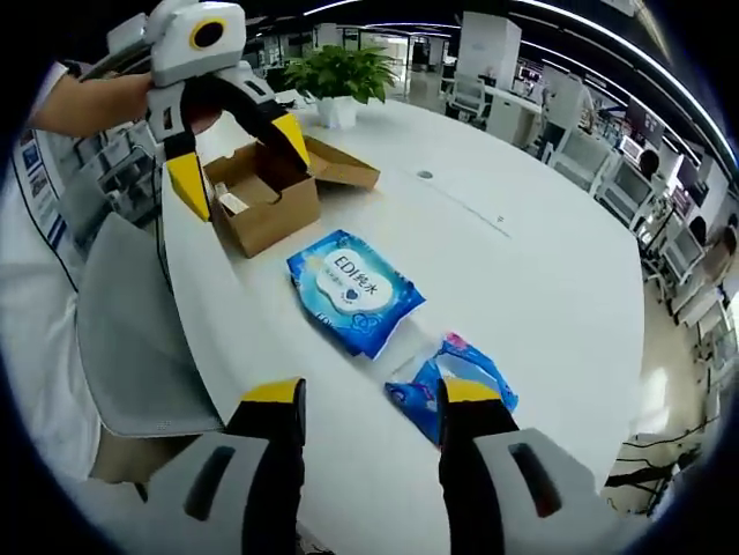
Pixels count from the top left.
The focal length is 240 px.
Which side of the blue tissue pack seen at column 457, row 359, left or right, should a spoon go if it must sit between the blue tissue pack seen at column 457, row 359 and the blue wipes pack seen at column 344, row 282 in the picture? left
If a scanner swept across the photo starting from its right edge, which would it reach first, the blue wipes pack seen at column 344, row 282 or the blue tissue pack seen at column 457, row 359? the blue tissue pack
